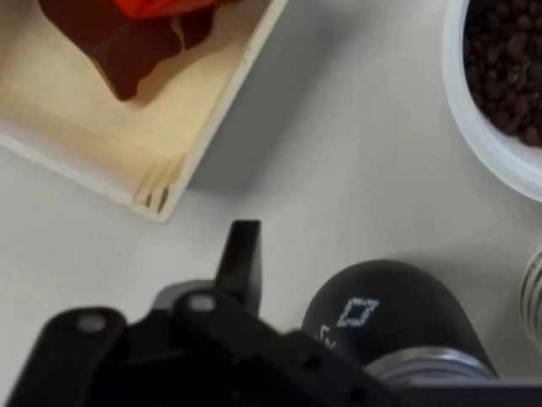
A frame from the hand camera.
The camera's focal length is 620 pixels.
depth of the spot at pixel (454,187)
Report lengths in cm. 33.6 cm
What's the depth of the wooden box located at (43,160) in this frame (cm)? 25.9 cm
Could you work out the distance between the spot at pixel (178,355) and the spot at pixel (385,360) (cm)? 14.7 cm
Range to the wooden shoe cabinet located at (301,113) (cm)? I can't tell, because I don't see any wooden shoe cabinet.
